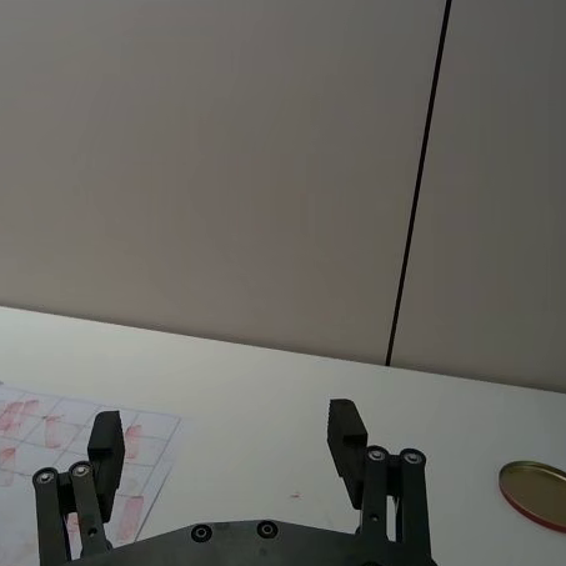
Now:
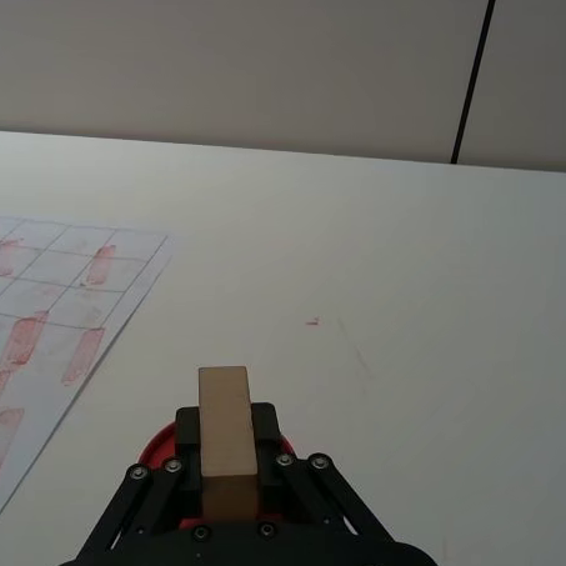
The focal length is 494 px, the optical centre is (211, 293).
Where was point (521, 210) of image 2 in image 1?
[435, 409]
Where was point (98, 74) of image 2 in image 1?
[120, 280]
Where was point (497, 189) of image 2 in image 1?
[418, 391]
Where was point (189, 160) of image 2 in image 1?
[189, 352]
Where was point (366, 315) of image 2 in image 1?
[333, 490]
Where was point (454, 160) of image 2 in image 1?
[388, 361]
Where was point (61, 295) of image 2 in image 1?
hidden
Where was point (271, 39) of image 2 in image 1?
[257, 273]
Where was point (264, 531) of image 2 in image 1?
on the gripper
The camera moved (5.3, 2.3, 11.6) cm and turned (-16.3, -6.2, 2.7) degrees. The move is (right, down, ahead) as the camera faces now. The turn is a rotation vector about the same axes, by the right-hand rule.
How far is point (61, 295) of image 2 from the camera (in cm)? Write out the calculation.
Match in image 1: hidden, so can't triangulate
Estimated depth ≈ 29.2 cm
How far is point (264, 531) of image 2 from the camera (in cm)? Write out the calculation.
Match in image 1: it moves with the camera, so can't triangulate
Estimated depth ≈ 11.0 cm
